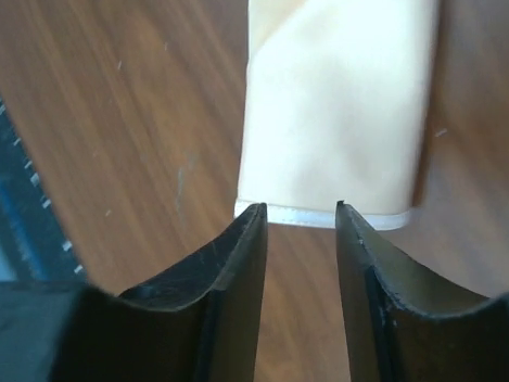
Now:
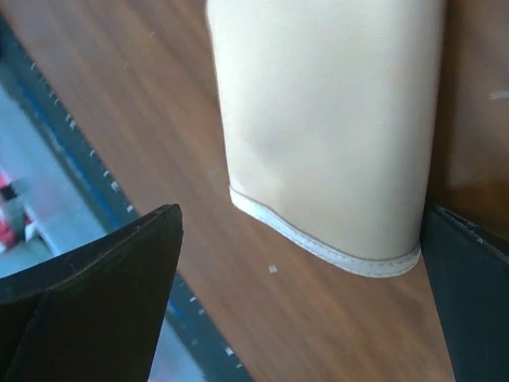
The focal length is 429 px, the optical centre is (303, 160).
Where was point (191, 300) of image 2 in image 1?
hidden
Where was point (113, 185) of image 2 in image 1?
[33, 177]
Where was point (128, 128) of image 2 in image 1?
[90, 122]
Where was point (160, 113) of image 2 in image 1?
[142, 112]
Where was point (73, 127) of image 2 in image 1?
[1, 112]
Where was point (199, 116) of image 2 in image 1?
[189, 120]
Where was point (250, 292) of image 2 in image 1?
hidden
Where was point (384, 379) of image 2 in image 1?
[304, 354]
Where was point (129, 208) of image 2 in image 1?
[46, 204]
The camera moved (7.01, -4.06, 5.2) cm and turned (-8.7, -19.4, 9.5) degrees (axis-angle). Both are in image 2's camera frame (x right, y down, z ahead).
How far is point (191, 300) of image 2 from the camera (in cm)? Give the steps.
Same point in image 1: hidden, so can't triangulate
Depth by eye ≈ 38.7 cm
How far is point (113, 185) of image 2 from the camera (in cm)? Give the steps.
Same point in image 1: (33, 177)
Lens distortion: small
With the camera's turn undone = (33, 177) rotated by (8.7, 19.4, -9.5) degrees = (206, 141)
Shift in x = 206 − 113 = 93 px
Pixels from centre = 206 − 303 = -97 px
Depth = (focal length × move right − pixels from centre × move ahead) ÷ shift = (429 × 7.01 − (-97) × 5.2) ÷ 93 = (3007.29 − (-504.4)) ÷ 93 = 3511.69 ÷ 93 = 37.8 cm
